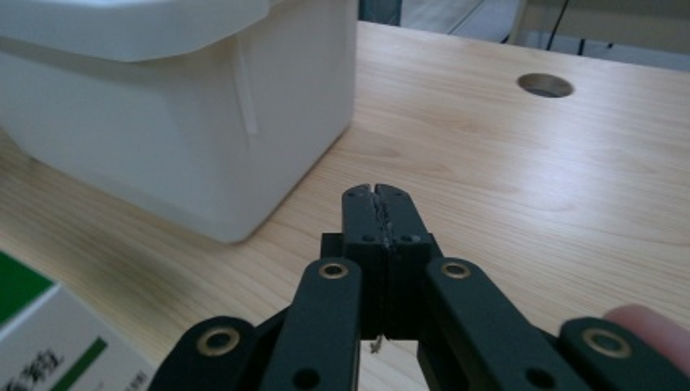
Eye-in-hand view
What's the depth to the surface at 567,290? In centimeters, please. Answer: approx. 17.8 cm
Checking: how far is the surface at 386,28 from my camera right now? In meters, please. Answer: approx. 0.450 m
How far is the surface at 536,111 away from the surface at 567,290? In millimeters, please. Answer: approx. 177 mm
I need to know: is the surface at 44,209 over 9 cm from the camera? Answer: yep
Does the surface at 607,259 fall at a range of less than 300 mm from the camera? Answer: yep
